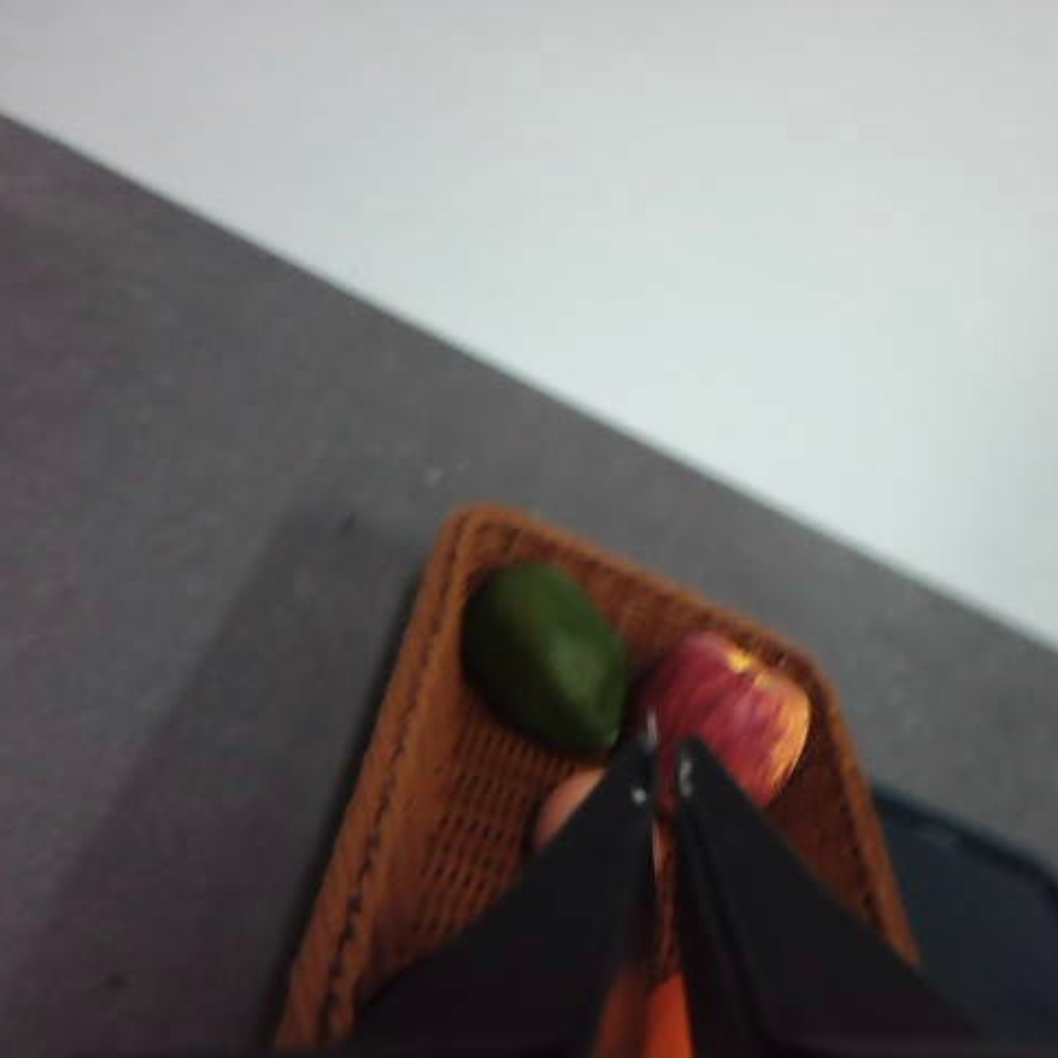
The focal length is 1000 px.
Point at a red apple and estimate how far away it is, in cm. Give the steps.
Position in the image: (713, 693)
Endpoints: (638, 719), (807, 719)
Apparent span = 807 − 638 = 169 px
True span ≈ 6.8 cm
Distance from the camera = focal length × true span ÷ apparent span = 1000 × 6.8 ÷ 169 = 40.2 cm
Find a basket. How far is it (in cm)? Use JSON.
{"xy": [452, 787], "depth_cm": 36.6}
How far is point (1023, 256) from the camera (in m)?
0.708
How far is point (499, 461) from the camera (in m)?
0.613
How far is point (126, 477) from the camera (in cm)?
42.4
